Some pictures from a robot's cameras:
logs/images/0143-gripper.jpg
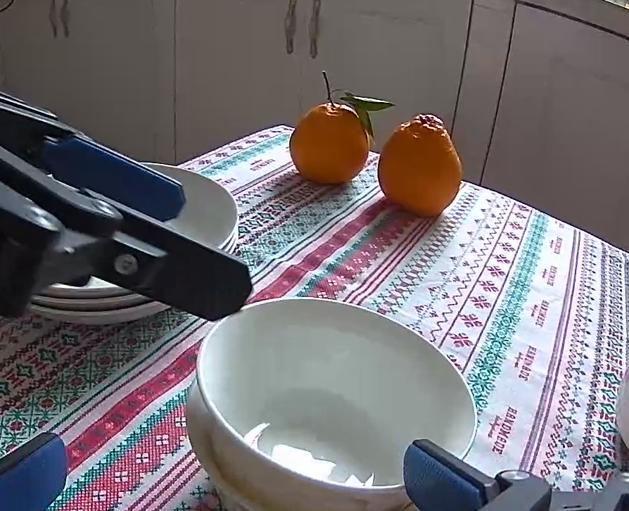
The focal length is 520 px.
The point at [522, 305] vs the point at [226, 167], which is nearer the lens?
point at [522, 305]
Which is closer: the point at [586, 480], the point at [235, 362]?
point at [235, 362]
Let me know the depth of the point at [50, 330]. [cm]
29.3
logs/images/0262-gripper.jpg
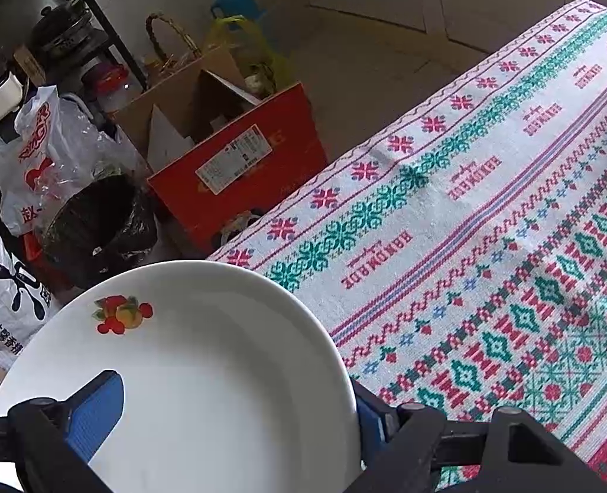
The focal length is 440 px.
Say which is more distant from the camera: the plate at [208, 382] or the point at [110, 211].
point at [110, 211]
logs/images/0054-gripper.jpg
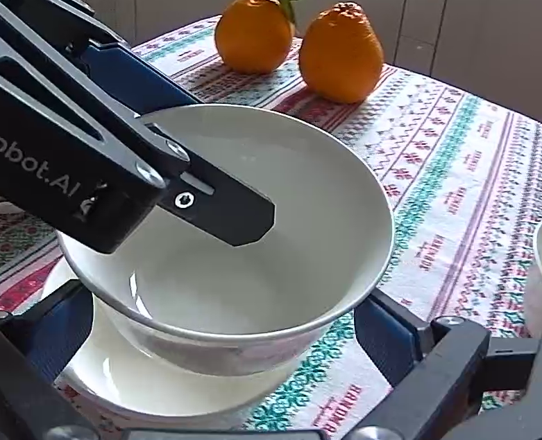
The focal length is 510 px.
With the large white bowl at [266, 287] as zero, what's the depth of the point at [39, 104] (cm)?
-9.5
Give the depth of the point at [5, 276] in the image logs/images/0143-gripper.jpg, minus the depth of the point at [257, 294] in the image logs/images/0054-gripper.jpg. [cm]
-9.4
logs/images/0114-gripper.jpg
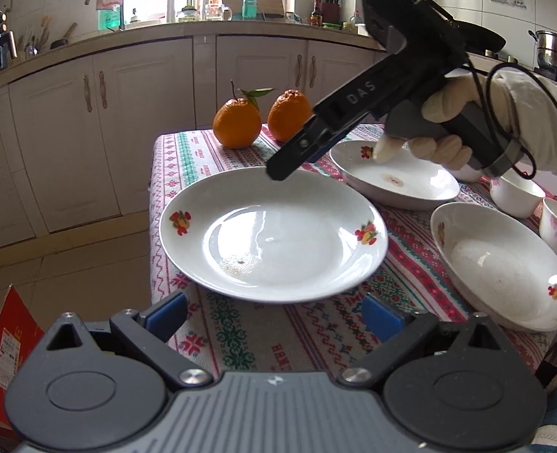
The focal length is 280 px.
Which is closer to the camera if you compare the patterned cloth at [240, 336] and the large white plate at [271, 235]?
patterned cloth
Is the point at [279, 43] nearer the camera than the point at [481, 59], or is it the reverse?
point at [481, 59]
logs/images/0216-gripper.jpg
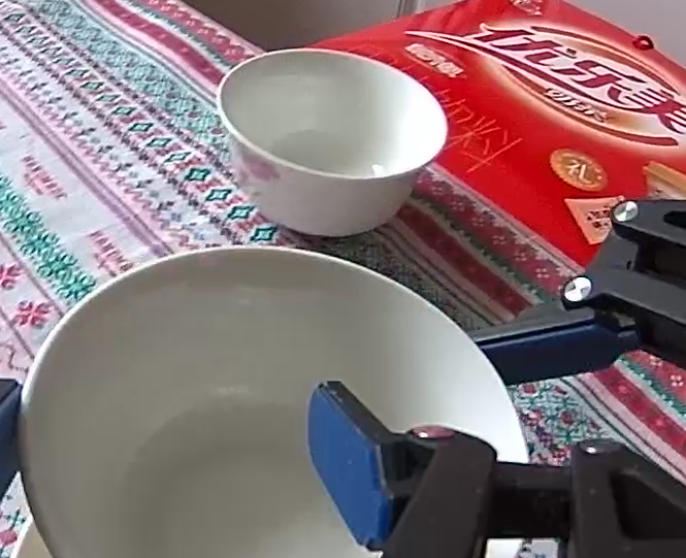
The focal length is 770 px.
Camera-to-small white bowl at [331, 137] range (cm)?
40.3
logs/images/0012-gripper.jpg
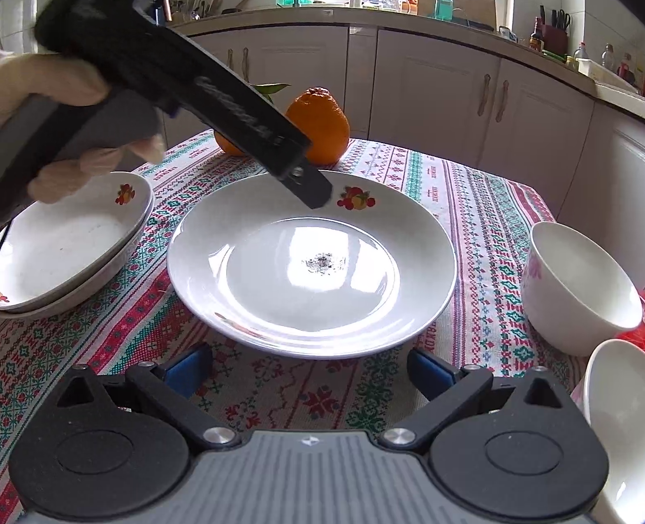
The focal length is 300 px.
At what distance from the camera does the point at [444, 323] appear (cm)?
18.0
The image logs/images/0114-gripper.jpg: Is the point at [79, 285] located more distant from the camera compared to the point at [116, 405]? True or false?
True
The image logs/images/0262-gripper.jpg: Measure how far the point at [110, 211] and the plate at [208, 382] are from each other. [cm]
85.5
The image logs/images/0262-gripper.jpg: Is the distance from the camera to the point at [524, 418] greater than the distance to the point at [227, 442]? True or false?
False
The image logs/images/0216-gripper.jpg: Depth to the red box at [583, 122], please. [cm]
52.0
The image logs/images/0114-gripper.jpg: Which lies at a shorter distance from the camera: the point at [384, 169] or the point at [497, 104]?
point at [497, 104]
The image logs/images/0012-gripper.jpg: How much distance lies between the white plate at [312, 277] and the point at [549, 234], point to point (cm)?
18.6
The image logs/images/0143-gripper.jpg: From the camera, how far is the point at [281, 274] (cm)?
37.6
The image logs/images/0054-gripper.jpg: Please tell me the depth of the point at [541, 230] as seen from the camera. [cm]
27.4
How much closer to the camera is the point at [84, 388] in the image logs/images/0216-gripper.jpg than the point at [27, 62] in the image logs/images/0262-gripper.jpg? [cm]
85.5
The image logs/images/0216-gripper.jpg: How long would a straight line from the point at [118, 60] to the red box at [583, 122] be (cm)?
32.1
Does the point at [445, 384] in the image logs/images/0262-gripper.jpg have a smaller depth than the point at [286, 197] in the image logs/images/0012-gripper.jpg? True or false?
True
